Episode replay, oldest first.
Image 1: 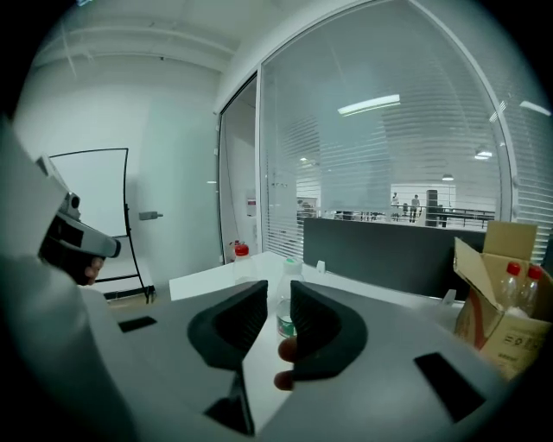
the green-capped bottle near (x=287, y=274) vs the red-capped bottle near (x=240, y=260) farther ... the red-capped bottle
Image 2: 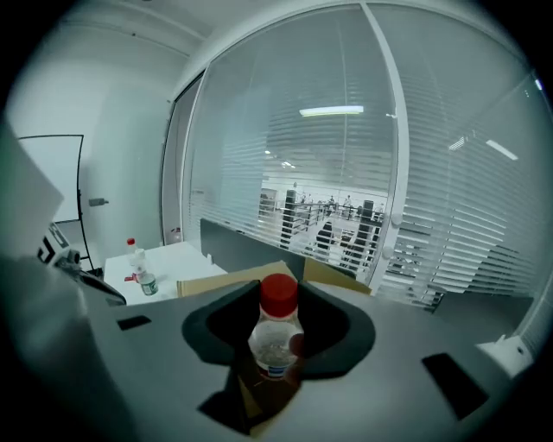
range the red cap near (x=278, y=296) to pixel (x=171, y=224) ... 237.3 centimeters
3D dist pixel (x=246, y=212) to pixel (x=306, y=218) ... 29.8 centimeters
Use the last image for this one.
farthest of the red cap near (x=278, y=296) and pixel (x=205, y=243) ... pixel (x=205, y=243)
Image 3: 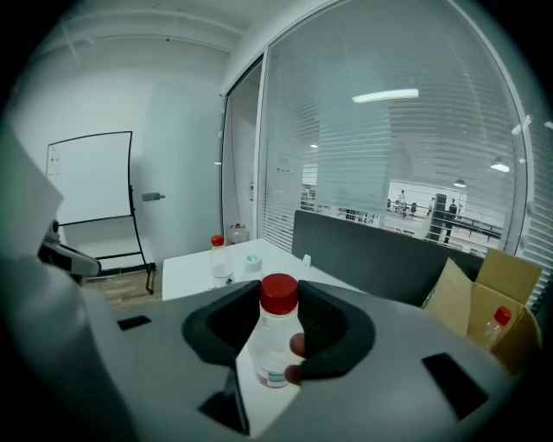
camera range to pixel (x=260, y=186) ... 88.3 centimeters
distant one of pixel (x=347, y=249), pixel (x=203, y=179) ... pixel (x=203, y=179)
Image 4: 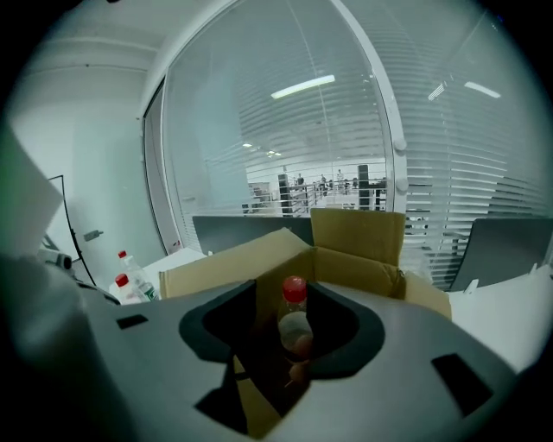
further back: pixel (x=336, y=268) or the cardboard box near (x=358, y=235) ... pixel (x=336, y=268)
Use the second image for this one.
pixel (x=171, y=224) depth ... 174.9 centimeters
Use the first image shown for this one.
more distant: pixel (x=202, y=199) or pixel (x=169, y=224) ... pixel (x=202, y=199)
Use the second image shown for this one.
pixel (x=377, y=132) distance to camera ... 30.0 centimeters
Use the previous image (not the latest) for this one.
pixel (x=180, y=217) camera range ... 126.8 centimeters
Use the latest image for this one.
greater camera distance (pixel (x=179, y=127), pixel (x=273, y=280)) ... pixel (x=179, y=127)
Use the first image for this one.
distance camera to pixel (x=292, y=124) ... 67.6 centimeters
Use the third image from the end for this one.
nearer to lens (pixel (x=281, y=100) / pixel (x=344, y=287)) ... pixel (x=344, y=287)
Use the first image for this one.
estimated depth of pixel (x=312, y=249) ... 60.1 centimeters
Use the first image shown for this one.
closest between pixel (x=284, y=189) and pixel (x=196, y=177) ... pixel (x=284, y=189)
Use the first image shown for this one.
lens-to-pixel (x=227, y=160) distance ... 186.9 centimeters
